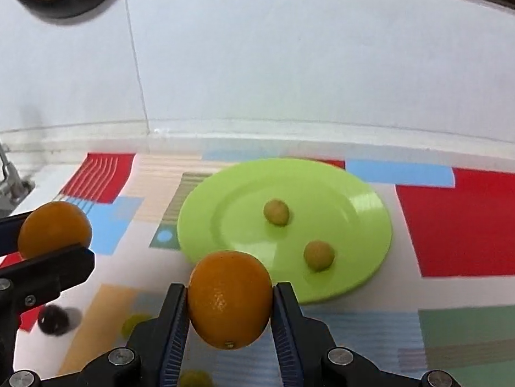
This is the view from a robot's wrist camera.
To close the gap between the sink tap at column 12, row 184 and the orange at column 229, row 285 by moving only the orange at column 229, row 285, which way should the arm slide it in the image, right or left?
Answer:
left
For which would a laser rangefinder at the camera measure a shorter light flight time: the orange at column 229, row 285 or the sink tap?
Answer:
the orange
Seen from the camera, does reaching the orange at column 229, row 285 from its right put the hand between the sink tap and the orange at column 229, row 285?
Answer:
no
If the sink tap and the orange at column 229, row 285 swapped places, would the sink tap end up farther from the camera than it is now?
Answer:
no
